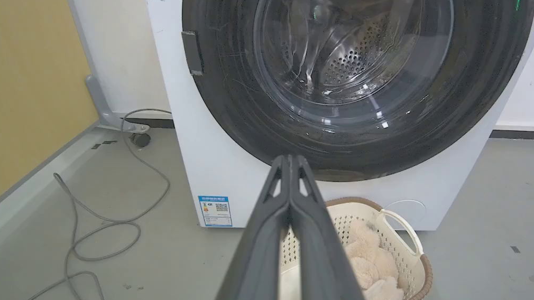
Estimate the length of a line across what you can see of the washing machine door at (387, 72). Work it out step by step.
True span ≈ 49.3 cm
Opposite edges: (190, 72), (513, 72)
Span in the image = 513 - 190 = 323 px
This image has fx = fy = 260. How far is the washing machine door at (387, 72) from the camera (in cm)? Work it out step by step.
Distance = focal length × true span / span in the image = 260 × 49.3 / 323 = 39.7 cm
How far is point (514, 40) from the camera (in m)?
0.36
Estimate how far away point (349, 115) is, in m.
0.51
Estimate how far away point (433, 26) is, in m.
0.41
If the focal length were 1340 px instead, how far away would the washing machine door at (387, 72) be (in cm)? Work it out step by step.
Distance = focal length × true span / span in the image = 1340 × 49.3 / 323 = 204.5 cm
